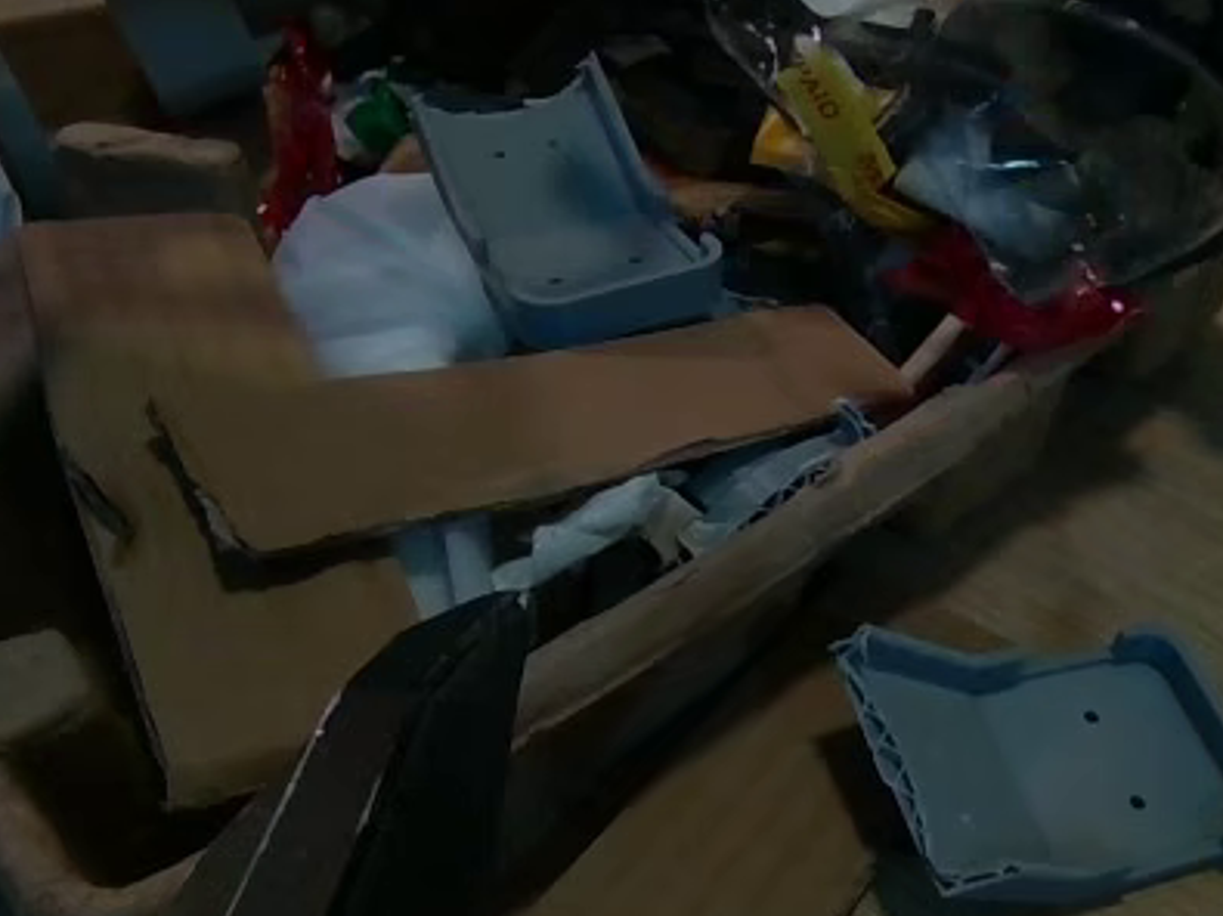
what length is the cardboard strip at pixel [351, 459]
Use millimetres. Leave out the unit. 121
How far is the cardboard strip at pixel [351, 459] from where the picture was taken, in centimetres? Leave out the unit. 18.3
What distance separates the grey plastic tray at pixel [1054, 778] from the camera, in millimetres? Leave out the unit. 227
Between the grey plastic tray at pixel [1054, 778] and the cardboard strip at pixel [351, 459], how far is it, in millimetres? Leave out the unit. 134
